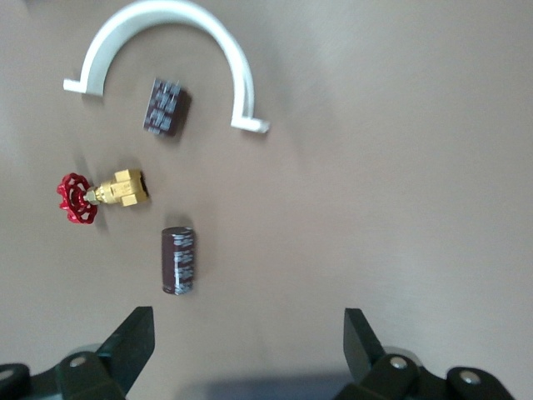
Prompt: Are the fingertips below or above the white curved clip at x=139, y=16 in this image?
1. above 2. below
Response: 2.

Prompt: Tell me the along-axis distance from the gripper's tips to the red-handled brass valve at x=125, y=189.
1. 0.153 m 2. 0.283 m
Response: 1.

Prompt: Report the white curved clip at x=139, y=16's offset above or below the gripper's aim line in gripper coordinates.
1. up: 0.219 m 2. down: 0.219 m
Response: 1.

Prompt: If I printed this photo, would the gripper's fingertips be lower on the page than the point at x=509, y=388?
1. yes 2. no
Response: 2.

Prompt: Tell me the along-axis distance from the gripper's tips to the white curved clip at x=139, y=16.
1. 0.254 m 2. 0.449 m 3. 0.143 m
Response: 3.

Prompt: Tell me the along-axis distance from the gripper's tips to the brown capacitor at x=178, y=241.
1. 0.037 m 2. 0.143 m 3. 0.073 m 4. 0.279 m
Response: 2.

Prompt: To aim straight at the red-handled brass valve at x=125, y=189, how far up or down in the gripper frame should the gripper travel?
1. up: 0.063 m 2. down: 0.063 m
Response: 1.

